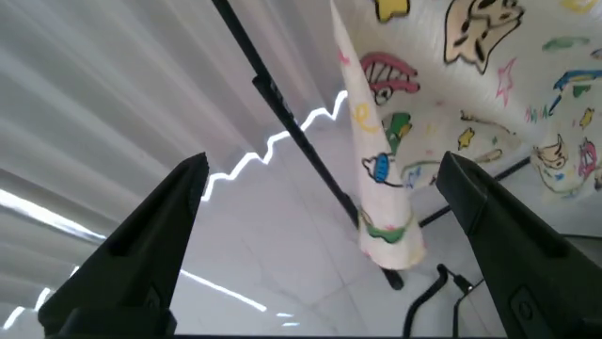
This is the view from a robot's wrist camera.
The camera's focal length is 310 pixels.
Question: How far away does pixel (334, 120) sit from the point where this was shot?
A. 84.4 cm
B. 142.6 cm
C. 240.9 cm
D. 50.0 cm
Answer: B

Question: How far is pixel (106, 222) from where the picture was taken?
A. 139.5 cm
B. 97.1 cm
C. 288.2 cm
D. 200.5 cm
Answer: A

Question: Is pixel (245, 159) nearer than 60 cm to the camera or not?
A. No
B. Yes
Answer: A

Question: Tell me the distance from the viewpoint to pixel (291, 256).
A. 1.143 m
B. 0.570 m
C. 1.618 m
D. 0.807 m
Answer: A

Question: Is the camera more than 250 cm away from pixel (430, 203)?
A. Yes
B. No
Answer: B

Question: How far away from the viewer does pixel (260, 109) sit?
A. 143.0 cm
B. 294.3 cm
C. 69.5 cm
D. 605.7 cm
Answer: A

